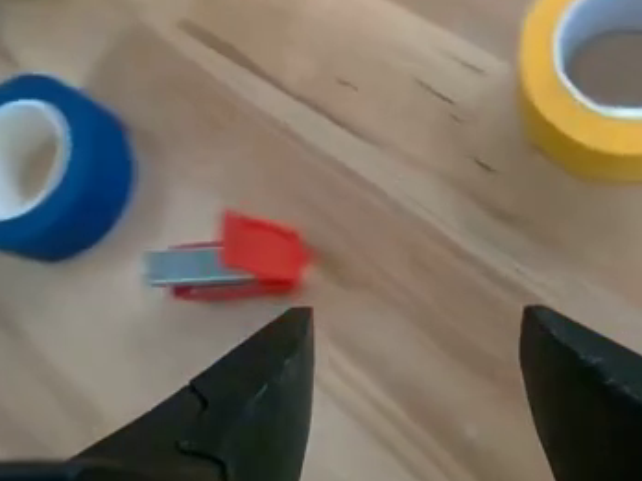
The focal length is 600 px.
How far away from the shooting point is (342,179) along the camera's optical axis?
0.645ft

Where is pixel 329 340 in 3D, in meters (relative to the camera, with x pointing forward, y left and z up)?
(0.186, -0.003, -0.031)

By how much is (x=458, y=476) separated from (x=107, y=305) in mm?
130

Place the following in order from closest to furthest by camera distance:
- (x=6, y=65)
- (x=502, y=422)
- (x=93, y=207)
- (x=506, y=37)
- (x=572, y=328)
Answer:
(x=572, y=328) < (x=502, y=422) < (x=506, y=37) < (x=93, y=207) < (x=6, y=65)

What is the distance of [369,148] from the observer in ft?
0.643

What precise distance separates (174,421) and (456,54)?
0.162m

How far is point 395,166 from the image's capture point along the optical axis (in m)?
0.192

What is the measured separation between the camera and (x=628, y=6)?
16.4 cm

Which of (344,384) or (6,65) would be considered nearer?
(344,384)

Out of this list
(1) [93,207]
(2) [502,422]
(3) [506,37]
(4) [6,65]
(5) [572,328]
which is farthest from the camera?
(4) [6,65]

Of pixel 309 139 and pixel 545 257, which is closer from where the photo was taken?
pixel 545 257

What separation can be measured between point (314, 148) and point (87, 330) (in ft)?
0.332

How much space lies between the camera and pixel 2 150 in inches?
9.05

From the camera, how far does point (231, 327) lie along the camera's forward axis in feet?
0.649

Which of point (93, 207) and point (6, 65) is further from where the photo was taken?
point (6, 65)

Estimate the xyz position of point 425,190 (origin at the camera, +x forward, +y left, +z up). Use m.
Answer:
(0.187, -0.033, 0.016)

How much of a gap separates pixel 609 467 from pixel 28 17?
10.72 inches

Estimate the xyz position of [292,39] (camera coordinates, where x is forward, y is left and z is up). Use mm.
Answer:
(214, 10, 72)

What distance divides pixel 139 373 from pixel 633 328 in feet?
0.508

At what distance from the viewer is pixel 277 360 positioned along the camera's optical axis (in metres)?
0.083

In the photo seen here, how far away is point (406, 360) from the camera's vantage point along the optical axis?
17.8 centimetres

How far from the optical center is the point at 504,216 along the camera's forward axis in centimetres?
17.7

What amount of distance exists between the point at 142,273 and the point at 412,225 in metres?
0.095
